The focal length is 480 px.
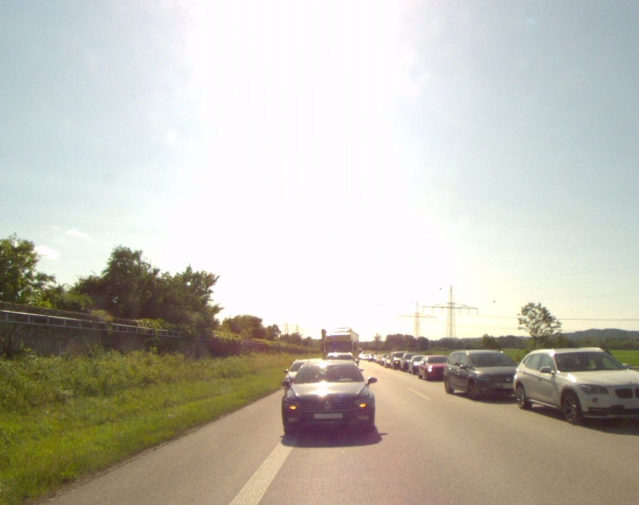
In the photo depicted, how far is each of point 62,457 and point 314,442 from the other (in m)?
4.45

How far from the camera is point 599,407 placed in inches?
331

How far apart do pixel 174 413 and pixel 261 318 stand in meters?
41.2

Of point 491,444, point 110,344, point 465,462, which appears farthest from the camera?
point 110,344

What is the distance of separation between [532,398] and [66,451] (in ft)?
33.3

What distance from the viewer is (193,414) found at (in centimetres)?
1356

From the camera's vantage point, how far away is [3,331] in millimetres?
12365

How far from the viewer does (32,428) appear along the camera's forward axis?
953 cm

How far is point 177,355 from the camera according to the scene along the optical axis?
22643 millimetres

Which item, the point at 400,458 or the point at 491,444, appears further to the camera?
the point at 491,444

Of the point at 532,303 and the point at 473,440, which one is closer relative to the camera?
the point at 473,440

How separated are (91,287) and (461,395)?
1786 cm

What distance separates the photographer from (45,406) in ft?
36.0

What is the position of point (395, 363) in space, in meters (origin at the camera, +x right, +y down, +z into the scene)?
(7.75, 11.08, 46.49)

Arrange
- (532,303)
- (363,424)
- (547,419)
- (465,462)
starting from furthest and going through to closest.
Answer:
(532,303) → (547,419) → (363,424) → (465,462)

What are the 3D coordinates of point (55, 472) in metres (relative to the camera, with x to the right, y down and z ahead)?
(-3.57, 2.94, 6.08)

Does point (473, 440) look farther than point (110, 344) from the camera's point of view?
No

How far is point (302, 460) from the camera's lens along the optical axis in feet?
23.2

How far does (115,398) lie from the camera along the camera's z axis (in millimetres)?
13833

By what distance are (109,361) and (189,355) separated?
33.2 ft

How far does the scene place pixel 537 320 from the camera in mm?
66103

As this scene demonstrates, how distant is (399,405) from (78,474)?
33.0ft

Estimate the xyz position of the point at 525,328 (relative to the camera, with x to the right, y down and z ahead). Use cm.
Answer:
(2843, 1034, 6381)
